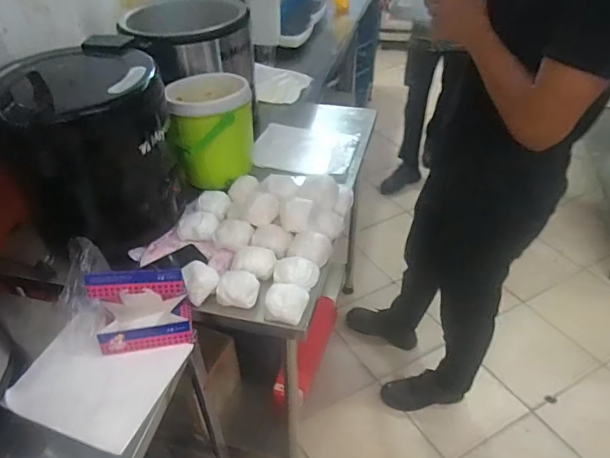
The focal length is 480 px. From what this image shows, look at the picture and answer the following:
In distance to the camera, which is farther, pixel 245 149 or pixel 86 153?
pixel 245 149

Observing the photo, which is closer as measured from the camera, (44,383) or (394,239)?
(44,383)

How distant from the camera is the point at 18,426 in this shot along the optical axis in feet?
2.713

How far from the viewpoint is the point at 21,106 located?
0.953m

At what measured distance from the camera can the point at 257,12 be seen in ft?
6.200

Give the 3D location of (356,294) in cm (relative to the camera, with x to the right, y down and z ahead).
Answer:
(23.0, 31.0, 220.7)

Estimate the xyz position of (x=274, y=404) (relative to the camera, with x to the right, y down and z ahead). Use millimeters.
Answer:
(-106, 585, 1538)

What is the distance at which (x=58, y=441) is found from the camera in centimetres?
89.4

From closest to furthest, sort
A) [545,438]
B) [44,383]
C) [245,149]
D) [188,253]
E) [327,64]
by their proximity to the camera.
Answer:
[44,383]
[188,253]
[245,149]
[545,438]
[327,64]

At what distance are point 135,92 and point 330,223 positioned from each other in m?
0.492

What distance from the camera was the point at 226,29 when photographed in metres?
1.346

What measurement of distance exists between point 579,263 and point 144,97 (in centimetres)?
221.1

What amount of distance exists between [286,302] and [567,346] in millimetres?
1517

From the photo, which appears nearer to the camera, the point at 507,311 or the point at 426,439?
the point at 426,439

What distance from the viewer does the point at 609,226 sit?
237.9 centimetres

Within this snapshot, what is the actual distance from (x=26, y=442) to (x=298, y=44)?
175.7 centimetres

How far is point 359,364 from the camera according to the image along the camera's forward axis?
1903 millimetres

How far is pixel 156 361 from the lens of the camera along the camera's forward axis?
890 mm

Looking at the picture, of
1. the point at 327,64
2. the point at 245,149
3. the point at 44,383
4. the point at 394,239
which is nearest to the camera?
the point at 44,383

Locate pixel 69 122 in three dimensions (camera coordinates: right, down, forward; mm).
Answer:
(-472, -206, 989)

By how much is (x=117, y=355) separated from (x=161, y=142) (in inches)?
18.15

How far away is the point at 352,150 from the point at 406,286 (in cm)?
55.2

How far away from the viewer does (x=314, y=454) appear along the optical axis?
1.540m
